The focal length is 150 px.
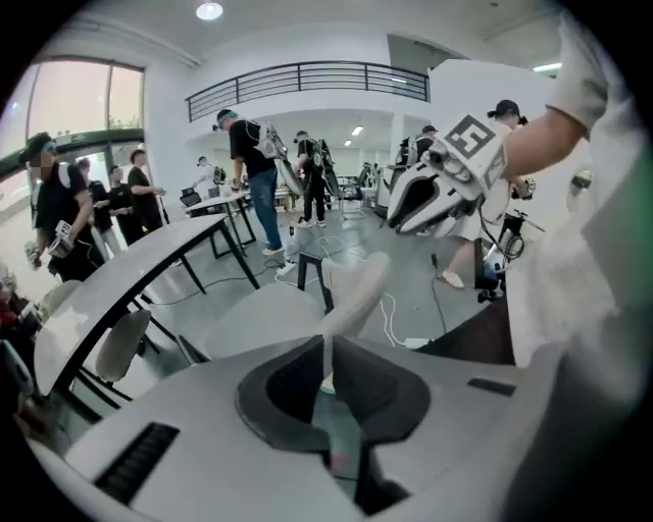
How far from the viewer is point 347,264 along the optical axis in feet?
5.478

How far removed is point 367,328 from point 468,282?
4.125 feet

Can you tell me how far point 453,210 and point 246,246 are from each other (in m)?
2.421

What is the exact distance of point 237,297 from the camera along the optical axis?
4.311 feet

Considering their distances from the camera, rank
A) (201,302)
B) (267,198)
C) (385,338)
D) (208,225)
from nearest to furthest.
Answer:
(208,225) → (385,338) → (201,302) → (267,198)

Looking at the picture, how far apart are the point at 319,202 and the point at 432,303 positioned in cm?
225.2

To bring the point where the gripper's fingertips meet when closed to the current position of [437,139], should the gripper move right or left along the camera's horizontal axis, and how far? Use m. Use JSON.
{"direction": "right", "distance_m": 0.149}

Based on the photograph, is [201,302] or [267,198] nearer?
[201,302]

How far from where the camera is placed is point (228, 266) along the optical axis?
173.6cm

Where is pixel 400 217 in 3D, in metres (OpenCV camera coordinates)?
(0.121, -0.070, 0.230)

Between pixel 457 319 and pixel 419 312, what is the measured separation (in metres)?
0.323

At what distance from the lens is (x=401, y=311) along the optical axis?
1.084 metres

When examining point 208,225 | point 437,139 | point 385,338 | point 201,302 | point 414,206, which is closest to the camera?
point 437,139

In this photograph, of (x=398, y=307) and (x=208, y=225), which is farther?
(x=398, y=307)

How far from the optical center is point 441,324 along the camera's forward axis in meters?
0.933

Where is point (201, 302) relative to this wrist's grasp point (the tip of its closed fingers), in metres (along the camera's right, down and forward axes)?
(-1.219, 0.351, 1.134)

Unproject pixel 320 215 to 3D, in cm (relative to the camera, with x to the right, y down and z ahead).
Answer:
(-8.1, -82.7, 272.4)

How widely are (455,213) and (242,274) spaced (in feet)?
5.942

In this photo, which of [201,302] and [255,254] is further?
[255,254]

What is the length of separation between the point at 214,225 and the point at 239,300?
80.8 centimetres

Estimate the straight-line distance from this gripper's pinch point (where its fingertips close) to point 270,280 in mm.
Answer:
1479

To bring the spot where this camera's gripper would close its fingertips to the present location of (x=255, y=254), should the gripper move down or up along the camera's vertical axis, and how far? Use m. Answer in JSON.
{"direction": "up", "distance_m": 0.143}

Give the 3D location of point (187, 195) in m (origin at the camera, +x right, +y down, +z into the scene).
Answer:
(-2.874, -1.376, 2.421)

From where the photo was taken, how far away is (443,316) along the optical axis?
989 millimetres

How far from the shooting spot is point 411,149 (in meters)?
1.316

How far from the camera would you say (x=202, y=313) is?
113.5 centimetres

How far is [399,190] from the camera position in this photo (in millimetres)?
218
